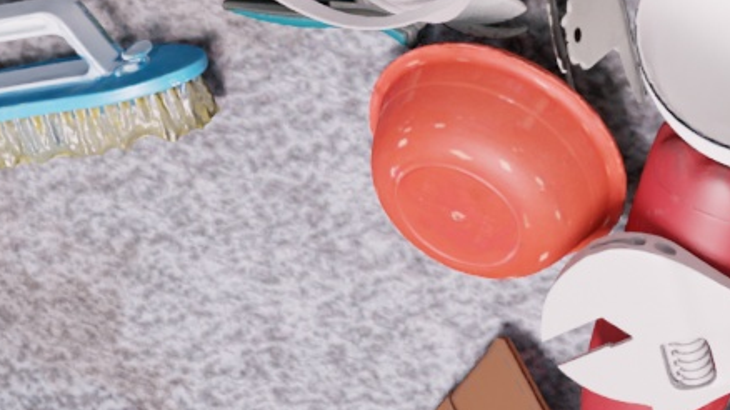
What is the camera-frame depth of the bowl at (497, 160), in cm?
69.6
